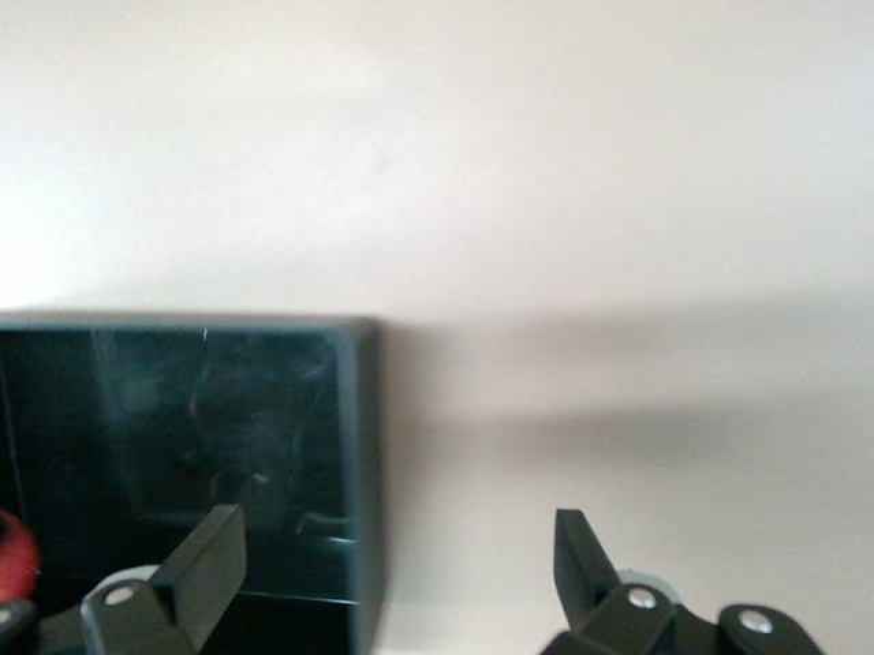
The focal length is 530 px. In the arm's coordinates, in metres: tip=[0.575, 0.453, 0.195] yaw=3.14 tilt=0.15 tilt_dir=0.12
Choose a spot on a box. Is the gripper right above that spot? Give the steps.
Box: at (144, 422)
Where the gripper would land: (465, 380)
Offset right in the picture ≈ -0.232 m
Offset up in the picture ≈ -0.032 m
Picture right, in the arm's axes = (cos(yaw), sin(yaw)) = (cos(3.14), sin(3.14)) = (-1.000, 0.002)
Picture up, in the arm's axes = (-sin(yaw), cos(yaw)) = (-0.002, -1.000)
Move = offset right · picture right + offset up · picture up = -0.232 · (-1.000, 0.002) + (-0.032) · (-0.002, -1.000) = (0.232, 0.032) m
New position = tip + move = (0.575, 0.453) + (0.232, 0.032) = (0.807, 0.485) m
Distance to move = √(0.232² + 0.032²) = 0.234 m
Lined up (within 0.02 m)? 0.234 ≥ 0.02, so no
